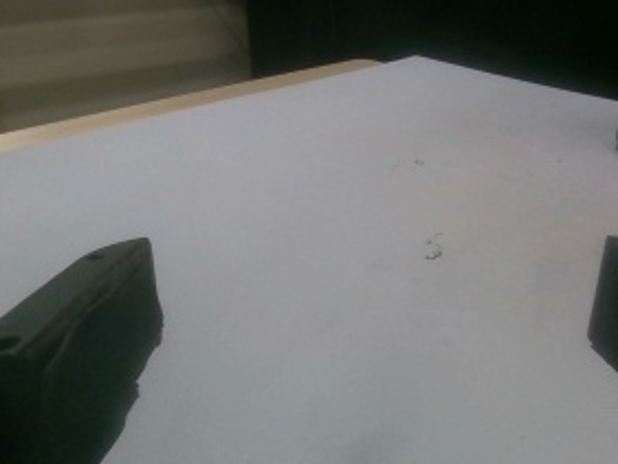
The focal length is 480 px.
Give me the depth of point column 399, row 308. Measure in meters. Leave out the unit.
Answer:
0.233
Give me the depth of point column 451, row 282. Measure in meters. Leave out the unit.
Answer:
0.251
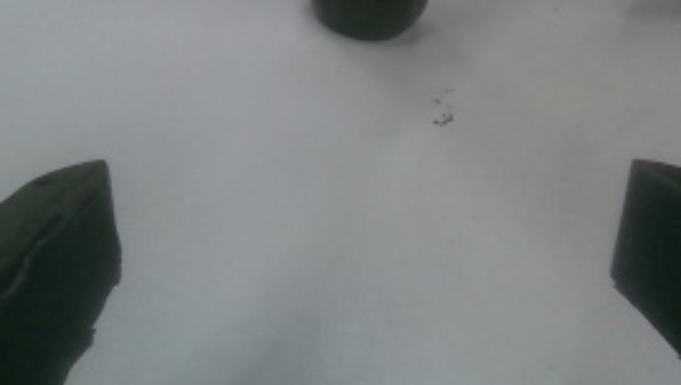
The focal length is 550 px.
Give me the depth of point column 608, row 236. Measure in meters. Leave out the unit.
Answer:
0.228
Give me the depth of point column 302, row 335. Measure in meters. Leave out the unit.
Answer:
0.176
